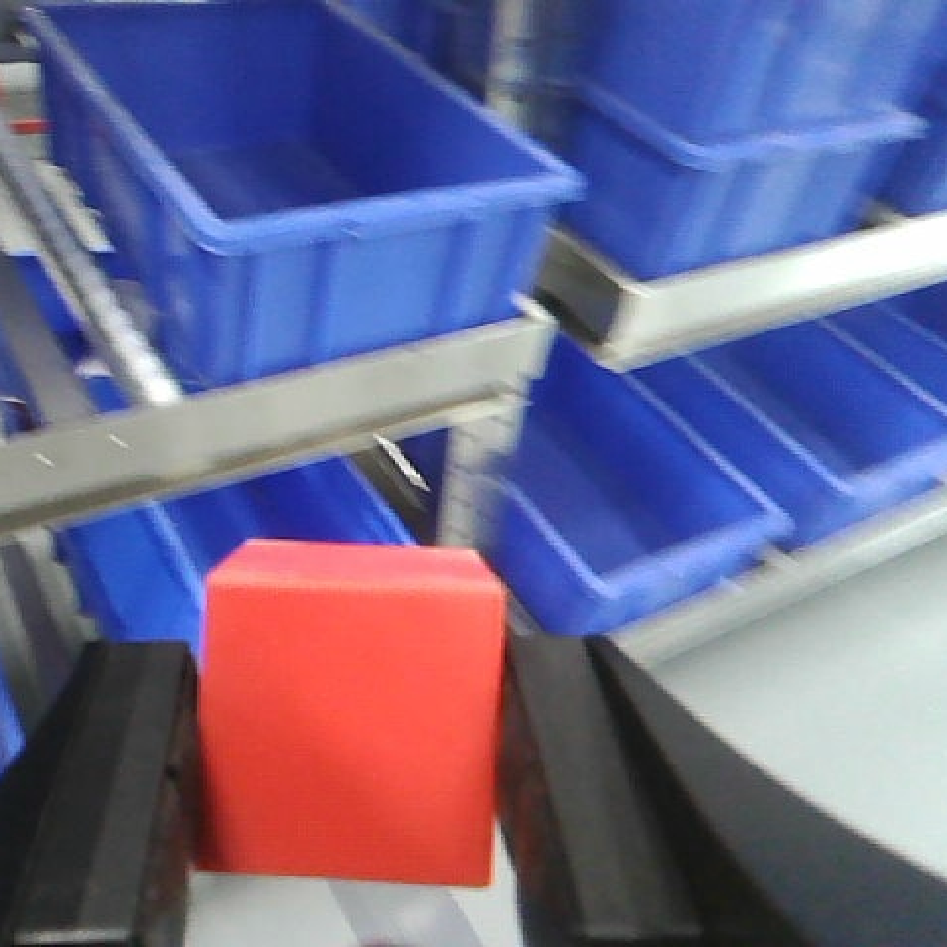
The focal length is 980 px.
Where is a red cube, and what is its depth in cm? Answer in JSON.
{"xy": [352, 659], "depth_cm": 10.9}
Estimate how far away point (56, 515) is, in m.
0.78
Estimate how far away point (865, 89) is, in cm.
103.3
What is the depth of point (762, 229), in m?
1.08
